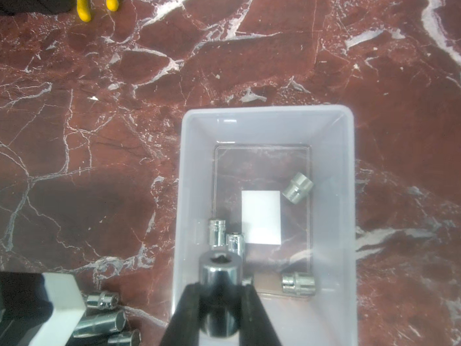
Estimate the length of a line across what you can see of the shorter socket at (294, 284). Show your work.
Real span: about 2.7 cm
Opposite edges: (281, 284), (315, 284)
Span in pixels = 315 - 281 = 34 px
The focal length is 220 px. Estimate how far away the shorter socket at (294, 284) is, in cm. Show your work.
Distance = focal length * real span / span in pixels = 220 * 2.7 / 34 = 17.5 cm
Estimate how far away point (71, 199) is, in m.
0.248
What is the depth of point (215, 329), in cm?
8.2
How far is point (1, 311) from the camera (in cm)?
10.9
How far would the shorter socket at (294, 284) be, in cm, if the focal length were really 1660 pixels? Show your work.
Distance = focal length * real span / span in pixels = 1660 * 2.7 / 34 = 131.8 cm
